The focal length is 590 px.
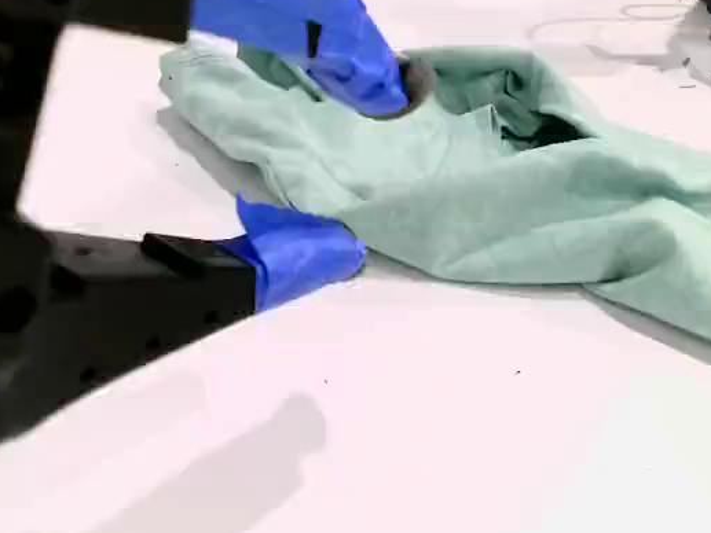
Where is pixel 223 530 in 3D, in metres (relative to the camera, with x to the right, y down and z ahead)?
(-0.026, 0.059, 0.128)

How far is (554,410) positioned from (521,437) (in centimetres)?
1.3

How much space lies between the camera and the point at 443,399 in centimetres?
15.1

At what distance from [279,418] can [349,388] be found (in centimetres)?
1.9

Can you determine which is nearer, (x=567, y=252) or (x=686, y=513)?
(x=686, y=513)

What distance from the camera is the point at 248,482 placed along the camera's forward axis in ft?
0.446

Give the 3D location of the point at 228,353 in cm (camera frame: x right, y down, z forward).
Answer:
(-3.3, 2.6, 16.4)

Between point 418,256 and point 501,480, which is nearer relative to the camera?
point 501,480

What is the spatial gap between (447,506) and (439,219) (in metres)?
0.090

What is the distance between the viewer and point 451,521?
0.127 meters

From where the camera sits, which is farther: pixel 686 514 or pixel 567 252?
pixel 567 252

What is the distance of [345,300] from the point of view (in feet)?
0.588

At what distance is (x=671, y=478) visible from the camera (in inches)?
5.20

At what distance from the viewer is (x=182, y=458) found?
141 mm

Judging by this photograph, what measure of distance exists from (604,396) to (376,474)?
0.063 m

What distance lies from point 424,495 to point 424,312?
5.9 centimetres

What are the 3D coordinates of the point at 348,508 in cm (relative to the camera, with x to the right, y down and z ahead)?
(-0.1, 5.7, 13.0)

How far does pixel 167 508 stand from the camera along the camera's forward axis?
0.132 m

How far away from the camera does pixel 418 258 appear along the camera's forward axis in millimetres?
184

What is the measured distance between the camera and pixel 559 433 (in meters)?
0.142

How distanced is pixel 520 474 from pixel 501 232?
8.0cm
